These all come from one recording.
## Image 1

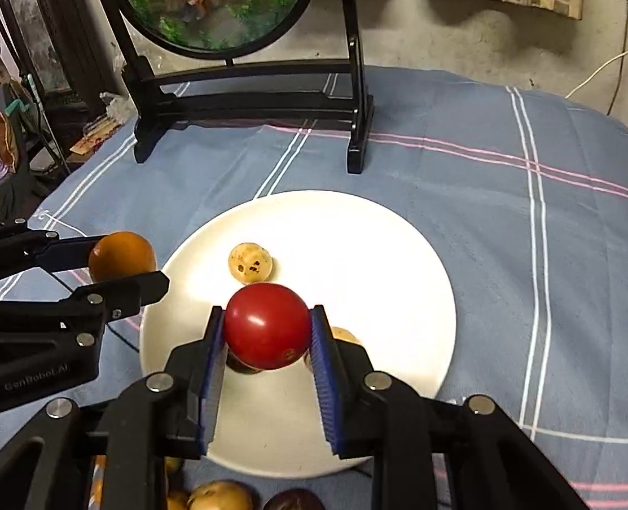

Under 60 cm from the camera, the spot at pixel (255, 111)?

Yes

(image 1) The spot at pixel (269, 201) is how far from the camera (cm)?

33.8

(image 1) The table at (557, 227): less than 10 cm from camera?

No

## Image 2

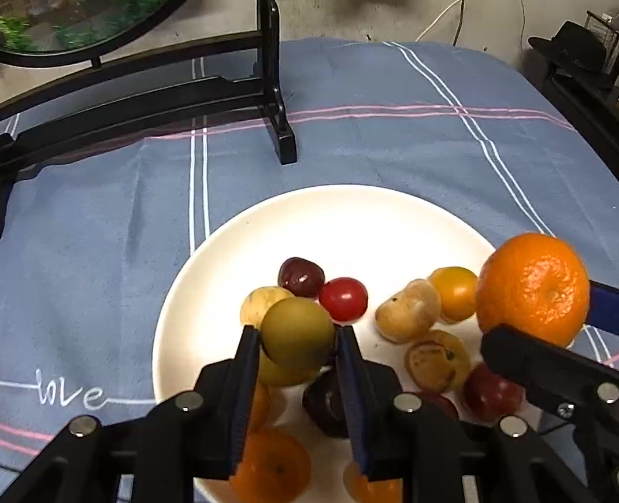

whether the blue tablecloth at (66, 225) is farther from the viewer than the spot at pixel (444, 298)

Yes

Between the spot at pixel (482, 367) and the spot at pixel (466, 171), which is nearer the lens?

spot at pixel (482, 367)

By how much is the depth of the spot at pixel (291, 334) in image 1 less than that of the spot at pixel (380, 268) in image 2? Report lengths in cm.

15.6

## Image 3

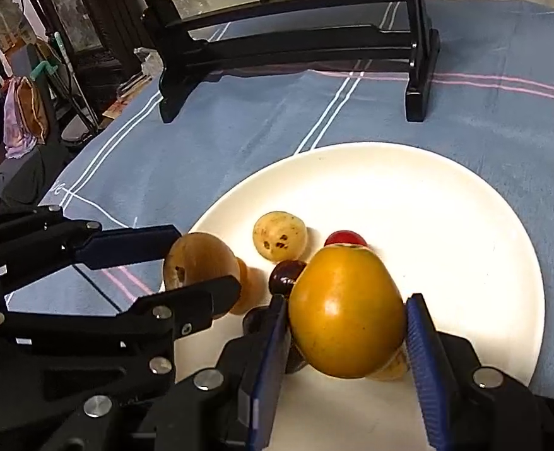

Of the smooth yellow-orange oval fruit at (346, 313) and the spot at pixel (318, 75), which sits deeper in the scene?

spot at pixel (318, 75)

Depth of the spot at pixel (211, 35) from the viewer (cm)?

61.8

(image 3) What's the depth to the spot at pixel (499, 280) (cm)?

20.1

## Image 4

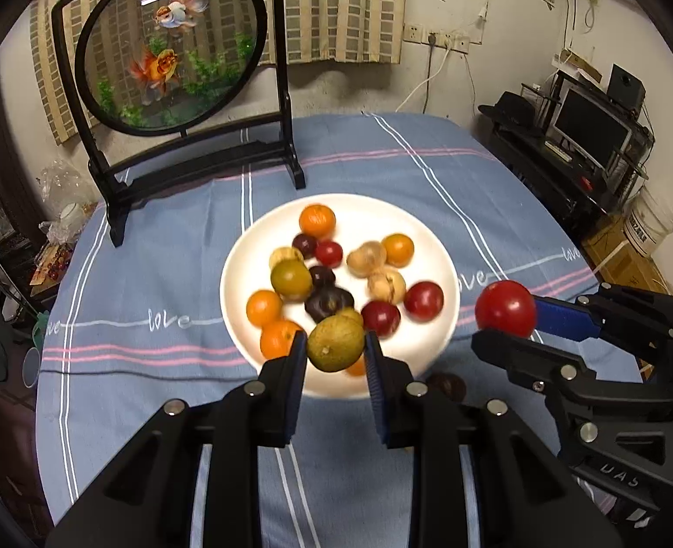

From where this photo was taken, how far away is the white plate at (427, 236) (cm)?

31.2

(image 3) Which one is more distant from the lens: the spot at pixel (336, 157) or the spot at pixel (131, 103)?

spot at pixel (131, 103)

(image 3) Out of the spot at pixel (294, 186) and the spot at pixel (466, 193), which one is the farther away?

spot at pixel (294, 186)

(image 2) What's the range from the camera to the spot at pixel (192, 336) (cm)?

21.3

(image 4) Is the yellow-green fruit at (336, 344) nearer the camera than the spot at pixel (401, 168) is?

Yes

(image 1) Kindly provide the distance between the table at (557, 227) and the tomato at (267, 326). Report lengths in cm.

32.6

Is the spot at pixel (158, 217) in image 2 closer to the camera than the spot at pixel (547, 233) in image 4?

Yes

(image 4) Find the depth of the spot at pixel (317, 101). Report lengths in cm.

92.8

